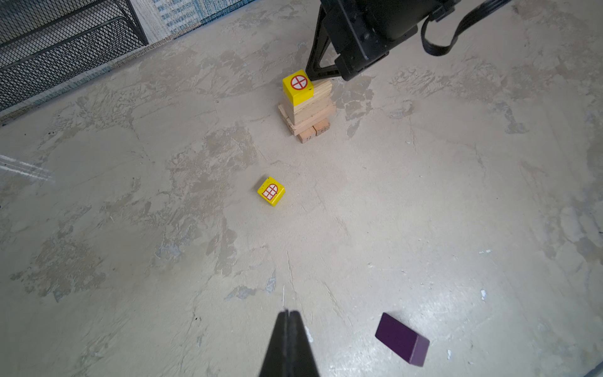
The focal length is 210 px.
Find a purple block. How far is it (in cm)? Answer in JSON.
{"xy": [402, 339], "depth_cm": 23.7}
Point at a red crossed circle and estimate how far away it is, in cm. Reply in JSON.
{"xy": [297, 86], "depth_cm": 25.7}
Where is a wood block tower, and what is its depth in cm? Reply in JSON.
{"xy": [308, 109], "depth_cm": 29.4}
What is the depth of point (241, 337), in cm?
26.6
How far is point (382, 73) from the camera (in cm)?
36.6
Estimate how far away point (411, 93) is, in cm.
35.2
